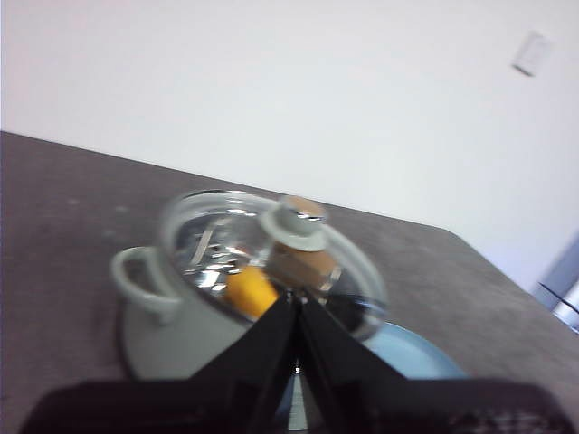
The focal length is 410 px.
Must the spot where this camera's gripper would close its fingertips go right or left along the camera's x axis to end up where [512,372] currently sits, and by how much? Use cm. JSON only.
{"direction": "right", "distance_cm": 34.8}

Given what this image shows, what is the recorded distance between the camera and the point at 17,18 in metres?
0.628

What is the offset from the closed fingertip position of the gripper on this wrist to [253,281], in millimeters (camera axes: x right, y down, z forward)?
(-45, 42, 305)

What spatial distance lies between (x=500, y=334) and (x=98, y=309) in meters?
0.688

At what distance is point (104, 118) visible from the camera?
0.756 metres

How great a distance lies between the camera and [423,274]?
34.39 inches

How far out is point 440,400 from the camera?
0.053 m

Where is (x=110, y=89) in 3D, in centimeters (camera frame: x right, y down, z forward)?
(-32.9, -22.8, 73.2)

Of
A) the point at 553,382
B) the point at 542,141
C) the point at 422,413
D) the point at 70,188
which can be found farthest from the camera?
the point at 542,141

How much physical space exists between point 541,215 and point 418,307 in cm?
91.3

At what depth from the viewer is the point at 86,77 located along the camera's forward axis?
2.324 ft

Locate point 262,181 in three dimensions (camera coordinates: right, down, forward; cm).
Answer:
(-7.7, -8.4, 94.7)

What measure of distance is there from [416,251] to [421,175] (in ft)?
0.763

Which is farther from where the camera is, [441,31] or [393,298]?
[441,31]

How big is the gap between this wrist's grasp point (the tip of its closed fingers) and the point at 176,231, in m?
0.288

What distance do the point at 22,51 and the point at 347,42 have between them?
0.575 m

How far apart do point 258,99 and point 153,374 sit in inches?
24.48

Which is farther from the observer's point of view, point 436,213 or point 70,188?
point 436,213

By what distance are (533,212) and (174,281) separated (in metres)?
1.362

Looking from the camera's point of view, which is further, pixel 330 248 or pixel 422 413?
pixel 330 248

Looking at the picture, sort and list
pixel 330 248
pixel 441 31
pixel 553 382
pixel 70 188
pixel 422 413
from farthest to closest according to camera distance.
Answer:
1. pixel 441 31
2. pixel 553 382
3. pixel 70 188
4. pixel 330 248
5. pixel 422 413

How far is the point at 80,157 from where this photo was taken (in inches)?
28.74

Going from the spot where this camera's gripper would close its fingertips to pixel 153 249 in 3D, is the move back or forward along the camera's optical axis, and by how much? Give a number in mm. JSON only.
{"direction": "forward", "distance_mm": 221}

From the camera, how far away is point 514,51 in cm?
97.3

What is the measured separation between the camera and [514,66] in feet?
3.279

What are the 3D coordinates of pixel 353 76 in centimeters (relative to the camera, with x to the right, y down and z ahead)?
(12.2, -30.1, 87.8)

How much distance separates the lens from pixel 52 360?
0.368 metres
